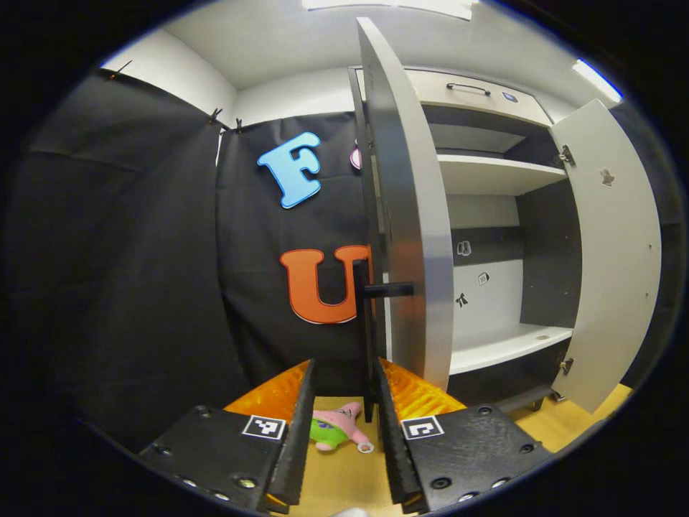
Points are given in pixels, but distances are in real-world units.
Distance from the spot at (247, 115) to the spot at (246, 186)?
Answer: 26.4 in
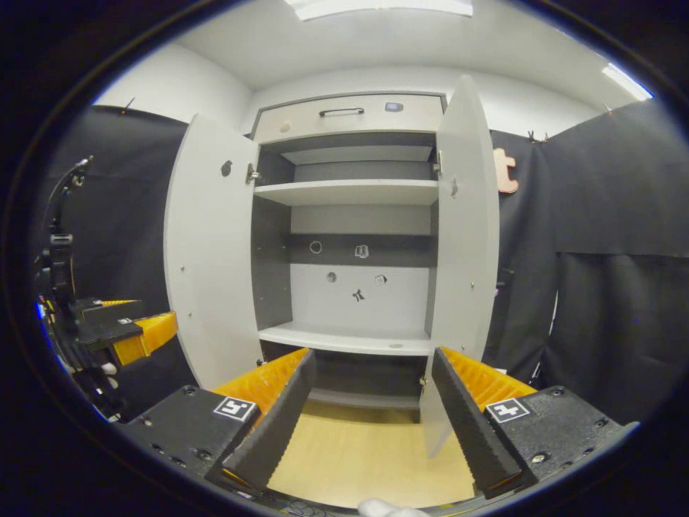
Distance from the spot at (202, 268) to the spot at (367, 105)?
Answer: 22.5 in
